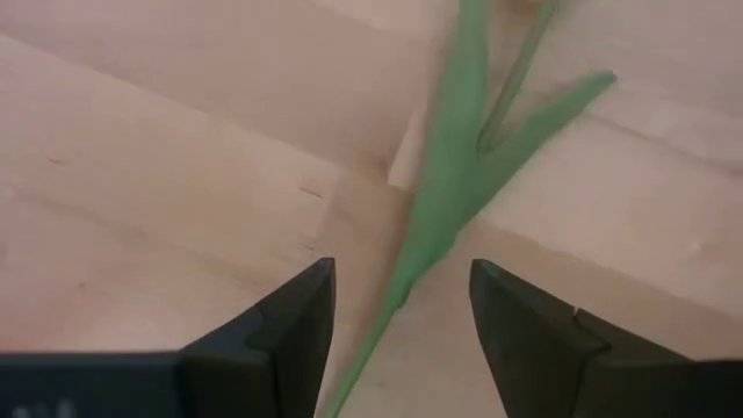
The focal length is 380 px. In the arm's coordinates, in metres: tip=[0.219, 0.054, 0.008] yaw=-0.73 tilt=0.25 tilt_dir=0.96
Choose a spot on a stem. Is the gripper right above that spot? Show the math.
Stem: pixel (409, 273)
Going straight down, the gripper lands at: (403, 254)
Gap right in the image ≈ 0.003 m
Gap up in the image ≈ -0.007 m
Image right, in the arm's axes = (cos(yaw), sin(yaw)) = (cos(-0.73), sin(-0.73)) = (0.745, -0.667)
Image up, in the arm's axes = (-sin(yaw), cos(yaw)) = (0.667, 0.745)
Move = gap right · image right + gap up · image up = 0.003 · (0.745, -0.667) + (-0.007) · (0.667, 0.745) = (-0.002, -0.007) m
Target = tip + move = (0.219, 0.054) + (-0.002, -0.007) = (0.217, 0.047) m
Length of the move = √((-0.002)² + (-0.007)²) = 0.007 m
Lined up (within 0.02 m)? 0.007 < 0.02, so yes
